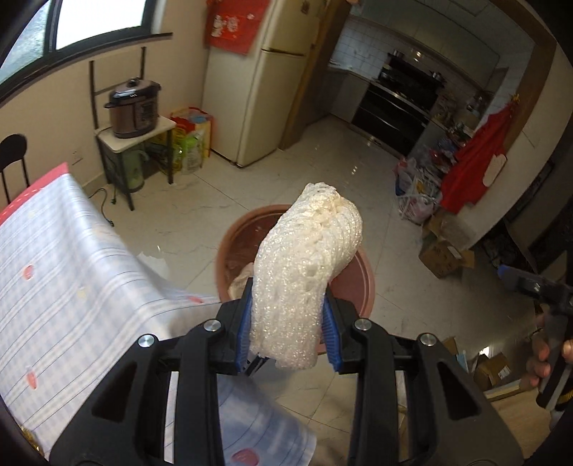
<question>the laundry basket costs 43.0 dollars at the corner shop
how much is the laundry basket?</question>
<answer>43.0 dollars</answer>
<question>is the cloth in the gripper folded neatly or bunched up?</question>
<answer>bunched up</answer>
<question>How distant is the surface at (x=364, y=52) from the spot near (x=361, y=283)?</question>
<answer>3.473 m</answer>
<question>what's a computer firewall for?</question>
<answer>it filters network traffic to help block unwanted connections.</answer>
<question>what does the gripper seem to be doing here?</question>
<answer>it seems to be holding a crumpled, pale piece of fabric above a big round tub.</answer>
<question>Camera distance of the surface at (x=143, y=292)?</question>
<answer>0.179 m</answer>
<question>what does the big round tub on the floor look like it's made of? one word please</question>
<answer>plastic</answer>
<question>How far is the spot near (x=361, y=283) from me, looking through this camera?</question>
<answer>0.367 m</answer>
